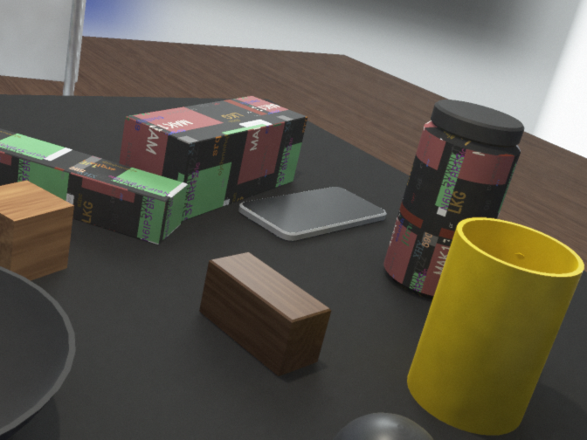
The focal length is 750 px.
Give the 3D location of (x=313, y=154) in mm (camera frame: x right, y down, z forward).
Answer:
(23, -76, 874)

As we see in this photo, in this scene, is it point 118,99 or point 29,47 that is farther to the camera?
point 29,47

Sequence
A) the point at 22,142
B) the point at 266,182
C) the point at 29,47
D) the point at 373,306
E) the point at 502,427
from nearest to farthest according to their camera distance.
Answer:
the point at 502,427 < the point at 373,306 < the point at 22,142 < the point at 266,182 < the point at 29,47

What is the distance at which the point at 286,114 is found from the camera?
736mm

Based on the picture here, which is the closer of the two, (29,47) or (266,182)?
(266,182)

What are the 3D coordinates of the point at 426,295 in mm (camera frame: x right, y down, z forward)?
(104, 59, 589)

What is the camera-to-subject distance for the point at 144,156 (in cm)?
62.1

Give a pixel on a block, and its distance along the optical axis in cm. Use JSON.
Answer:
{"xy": [18, 229], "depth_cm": 46.5}

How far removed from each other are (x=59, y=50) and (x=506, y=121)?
1.629 metres

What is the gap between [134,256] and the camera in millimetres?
553

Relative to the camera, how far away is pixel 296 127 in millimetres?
736

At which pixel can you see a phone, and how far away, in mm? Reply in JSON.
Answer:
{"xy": [311, 213], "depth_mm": 683}

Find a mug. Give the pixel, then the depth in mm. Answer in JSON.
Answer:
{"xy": [492, 324], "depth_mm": 418}

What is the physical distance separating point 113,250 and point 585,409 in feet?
1.132

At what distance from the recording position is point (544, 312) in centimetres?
41.4

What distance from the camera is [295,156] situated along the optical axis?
75.9 cm

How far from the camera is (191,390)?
1.384 ft

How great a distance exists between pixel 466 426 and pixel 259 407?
123 millimetres

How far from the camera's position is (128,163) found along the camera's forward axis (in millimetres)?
632

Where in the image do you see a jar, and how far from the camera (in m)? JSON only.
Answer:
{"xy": [451, 188], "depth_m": 0.555}

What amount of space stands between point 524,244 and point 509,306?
2.81 inches
